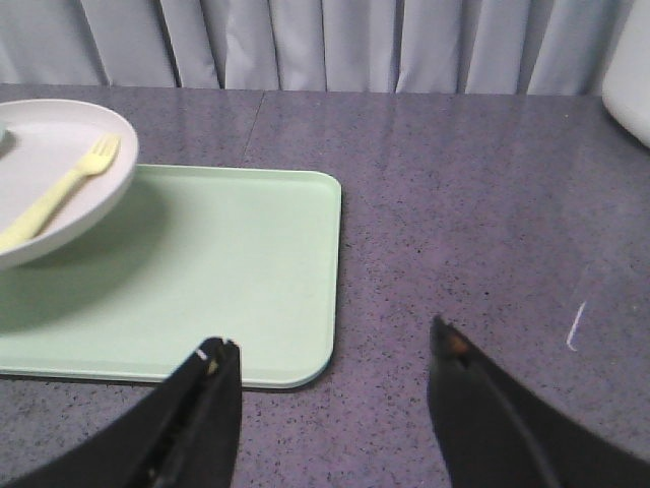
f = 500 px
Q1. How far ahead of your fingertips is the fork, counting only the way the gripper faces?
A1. Estimated 33.9 cm.

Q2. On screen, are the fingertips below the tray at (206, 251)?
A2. Yes.

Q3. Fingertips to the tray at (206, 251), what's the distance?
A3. Distance is 34.5 cm.

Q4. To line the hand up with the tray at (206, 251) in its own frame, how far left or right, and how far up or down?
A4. The gripper should go 10.8 cm to the left and 10.1 cm down.

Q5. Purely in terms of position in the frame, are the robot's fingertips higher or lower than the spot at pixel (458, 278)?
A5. The robot's fingertips are lower in the frame.

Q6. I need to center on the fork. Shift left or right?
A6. From what I can see, left.

